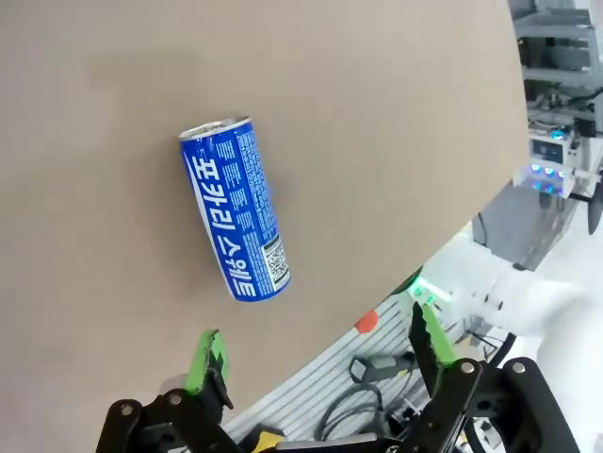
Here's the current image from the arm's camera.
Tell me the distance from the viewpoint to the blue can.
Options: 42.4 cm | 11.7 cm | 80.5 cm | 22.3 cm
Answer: 22.3 cm
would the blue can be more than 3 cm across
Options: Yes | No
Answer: Yes
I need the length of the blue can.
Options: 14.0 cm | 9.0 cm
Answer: 14.0 cm
